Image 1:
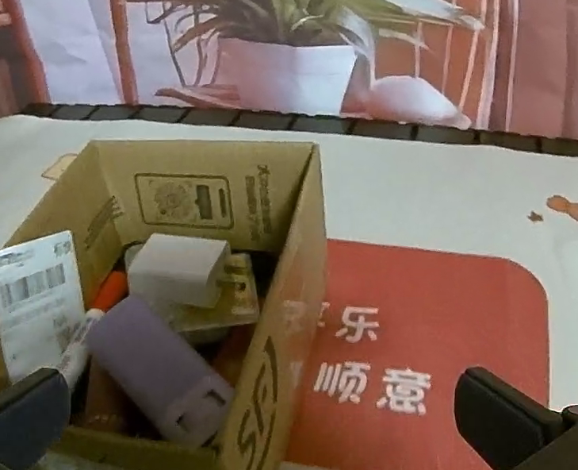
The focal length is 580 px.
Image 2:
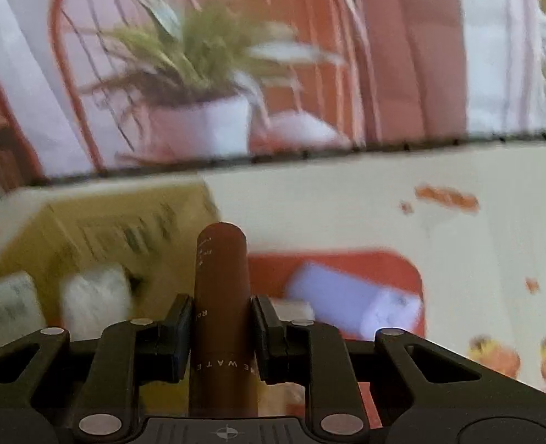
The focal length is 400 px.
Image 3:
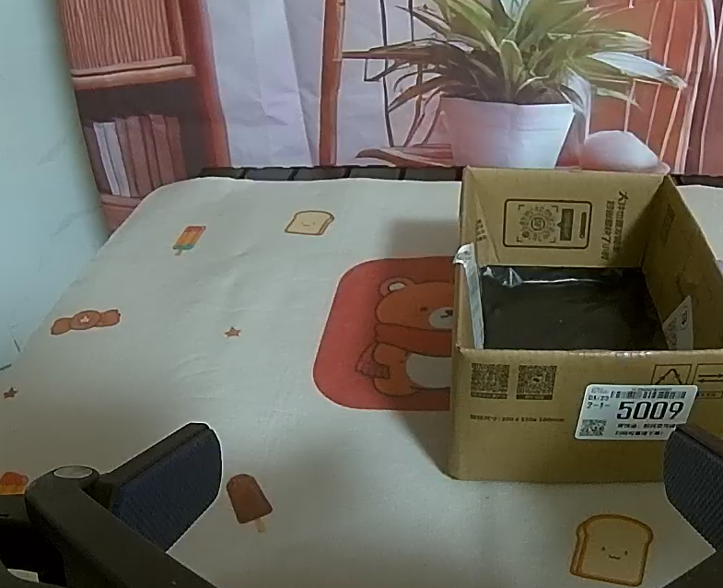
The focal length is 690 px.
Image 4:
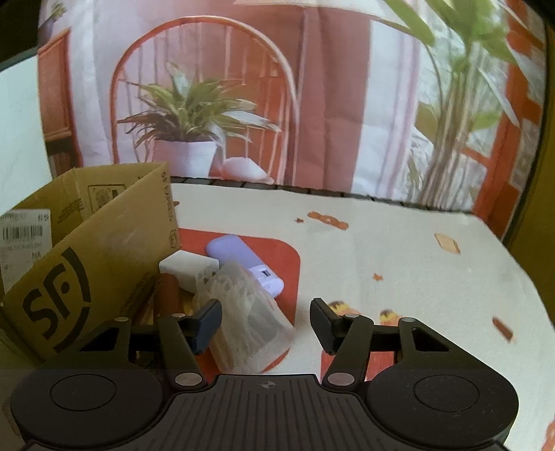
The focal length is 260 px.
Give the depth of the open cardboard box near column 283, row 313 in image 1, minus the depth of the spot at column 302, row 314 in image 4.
4.2 centimeters
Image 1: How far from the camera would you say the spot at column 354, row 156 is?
52.3 centimeters
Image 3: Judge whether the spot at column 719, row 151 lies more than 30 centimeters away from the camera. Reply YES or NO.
YES
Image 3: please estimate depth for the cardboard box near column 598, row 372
31.3 centimeters
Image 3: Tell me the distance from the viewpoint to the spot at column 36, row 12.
101.4 centimeters
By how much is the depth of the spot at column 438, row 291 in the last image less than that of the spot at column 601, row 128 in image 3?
45.1 centimeters
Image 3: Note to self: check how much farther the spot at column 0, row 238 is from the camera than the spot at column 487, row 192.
70.1 centimeters
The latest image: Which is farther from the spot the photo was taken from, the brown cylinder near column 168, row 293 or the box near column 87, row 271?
the brown cylinder
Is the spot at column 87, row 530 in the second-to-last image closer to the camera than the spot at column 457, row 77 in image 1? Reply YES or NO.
YES
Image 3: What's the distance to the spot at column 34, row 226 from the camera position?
120.1 centimeters
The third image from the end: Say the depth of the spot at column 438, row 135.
45.2 centimeters
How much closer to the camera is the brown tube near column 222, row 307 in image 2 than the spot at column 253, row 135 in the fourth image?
31.4 centimeters
